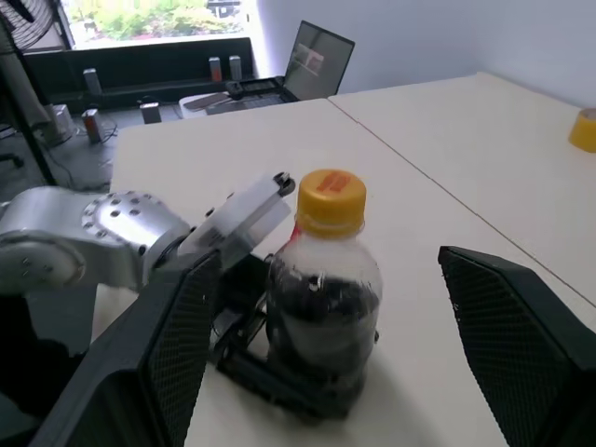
The true width of the yellow cap at pixel (331, 195) is 29 mm.
Width-wise, the bottle at pixel (323, 284) comes in at 57 mm.
From where the picture was taken, the laptop is about 880 mm away.
A string stretched from the yellow cap at pixel (331, 195) to the bottle at pixel (323, 284) would measure 44 mm.
